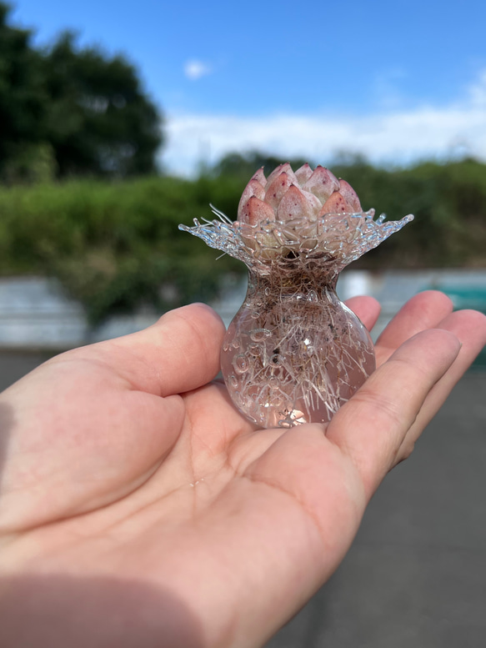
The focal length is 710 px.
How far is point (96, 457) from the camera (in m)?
0.200
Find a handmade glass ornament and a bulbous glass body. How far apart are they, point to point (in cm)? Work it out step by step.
Handmade glass ornament: pixel (294, 294), depth ≈ 22.9 cm
Bulbous glass body: pixel (294, 349), depth ≈ 22.9 cm
Offset across the image ≈ 1.8 cm
Depth offset = 22.9 − 22.9 = 0.0 cm
Distance = √(offset across the image² + depth offset²) = √(1.8² + 0.0²) = 1.8 cm
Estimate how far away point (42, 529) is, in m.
0.191
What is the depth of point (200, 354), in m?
0.253
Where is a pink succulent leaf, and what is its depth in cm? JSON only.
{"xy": [296, 206], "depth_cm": 21.5}
